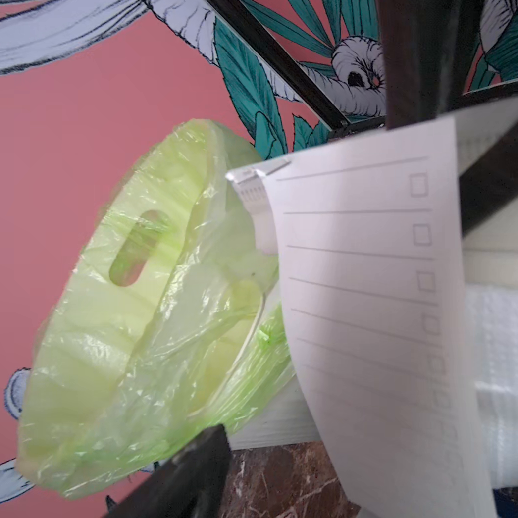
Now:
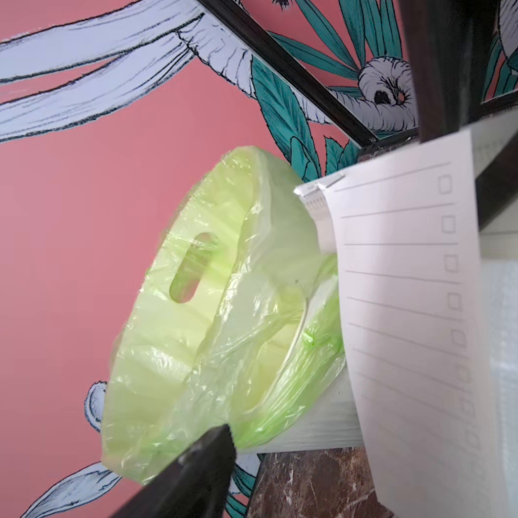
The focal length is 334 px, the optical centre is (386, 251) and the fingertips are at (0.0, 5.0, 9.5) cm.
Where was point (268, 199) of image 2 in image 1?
[223, 182]
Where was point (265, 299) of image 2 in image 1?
[215, 295]
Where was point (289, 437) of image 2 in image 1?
[239, 437]
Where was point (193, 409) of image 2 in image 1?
[125, 416]
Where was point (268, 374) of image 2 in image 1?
[216, 376]
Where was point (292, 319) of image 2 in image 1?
[246, 315]
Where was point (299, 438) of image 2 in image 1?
[250, 437]
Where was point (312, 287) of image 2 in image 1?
[270, 282]
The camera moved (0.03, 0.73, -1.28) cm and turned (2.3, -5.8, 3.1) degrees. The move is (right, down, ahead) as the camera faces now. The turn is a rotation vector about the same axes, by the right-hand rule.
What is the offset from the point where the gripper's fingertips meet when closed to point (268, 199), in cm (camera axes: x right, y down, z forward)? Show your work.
In image 1: (223, 182)
Lens distortion: small
With the camera's turn undone = (223, 182) rotated by (-2.3, 5.8, -3.1) degrees = (261, 206)
Parallax in x = 261 − 268 = -7 px, too small to triangulate
Depth ≈ 23.2 cm
Right of the camera ≈ -8.2 cm
Down from the camera ≈ -3.4 cm
Offset = (right, down, depth) − fingertips = (-8.2, -3.4, 23.2) − (0.0, 5.0, 9.5) = (-8.2, -8.4, 13.7) cm
Is that point where the fingertips would close? no
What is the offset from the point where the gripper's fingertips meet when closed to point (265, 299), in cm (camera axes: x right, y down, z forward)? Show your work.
In image 1: (215, 295)
Lens distortion: small
With the camera's turn undone = (215, 295) rotated by (-2.3, 5.8, -3.1) degrees = (258, 314)
Parallax in y = 314 − 299 = 15 px
Pixels from centre = 314 − 251 = 63 px
Depth = (focal length × move down − pixels from centre × move ahead) ÷ parallax = (334 × 0.73 − 63 × (-1.28)) ÷ 15 = (243.82 − (-80.64)) ÷ 15 = 324.46 ÷ 15 = 21.6 cm
Right of the camera ≈ -7.9 cm
Down from the camera ≈ 2.9 cm
Offset = (right, down, depth) − fingertips = (-7.9, 2.9, 21.6) − (0.0, 5.0, 9.5) = (-7.9, -2.1, 12.1) cm
Is that point where the fingertips would close? no
